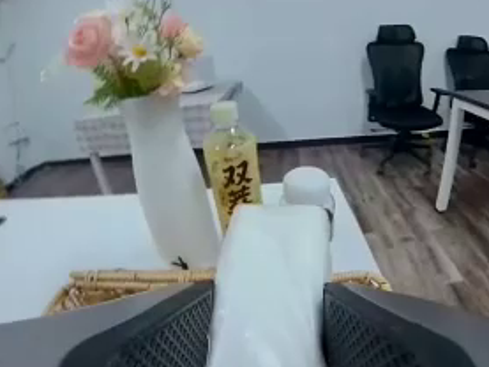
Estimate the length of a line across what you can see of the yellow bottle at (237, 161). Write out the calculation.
True size ≈ 5.7 cm
Edges: (208, 167), (258, 158)
Apparent size = √((258 − 208)² + (167 − 158)²) = 51 px
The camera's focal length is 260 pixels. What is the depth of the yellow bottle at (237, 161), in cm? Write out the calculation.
Depth = focal length × true size ÷ apparent size = 260 × 5.7 ÷ 51 = 29.1 cm
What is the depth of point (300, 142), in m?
2.472
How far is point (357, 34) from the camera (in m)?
2.096
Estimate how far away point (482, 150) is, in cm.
206.1
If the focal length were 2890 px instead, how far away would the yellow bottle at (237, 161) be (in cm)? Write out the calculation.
Depth = focal length × true size ÷ apparent size = 2890 × 5.7 ÷ 51 = 323.0 cm
